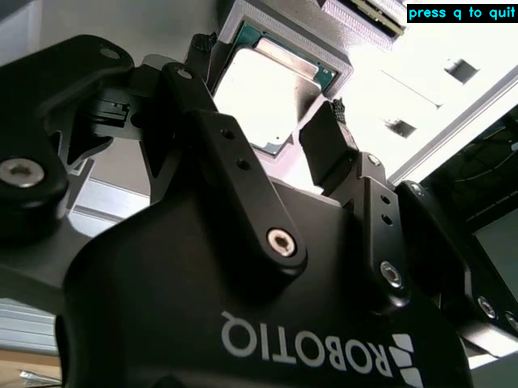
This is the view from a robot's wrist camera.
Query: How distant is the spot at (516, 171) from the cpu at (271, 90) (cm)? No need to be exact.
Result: ~166 centimetres.
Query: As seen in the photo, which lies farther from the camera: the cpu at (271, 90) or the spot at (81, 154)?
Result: The cpu at (271, 90).
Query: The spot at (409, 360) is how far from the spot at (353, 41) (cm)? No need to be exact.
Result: ~13 centimetres.
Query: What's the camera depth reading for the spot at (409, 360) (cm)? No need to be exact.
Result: ~7 centimetres.
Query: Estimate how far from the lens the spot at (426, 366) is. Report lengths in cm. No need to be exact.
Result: ~8 centimetres.
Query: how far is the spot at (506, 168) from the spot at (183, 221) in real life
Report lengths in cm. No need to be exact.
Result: ~169 centimetres.
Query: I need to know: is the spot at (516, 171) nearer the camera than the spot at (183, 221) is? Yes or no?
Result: No.
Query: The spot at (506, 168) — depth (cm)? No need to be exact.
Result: ~136 centimetres.
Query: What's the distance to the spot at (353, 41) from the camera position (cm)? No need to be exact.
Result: ~14 centimetres.
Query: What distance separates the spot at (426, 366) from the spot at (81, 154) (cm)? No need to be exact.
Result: ~12 centimetres.
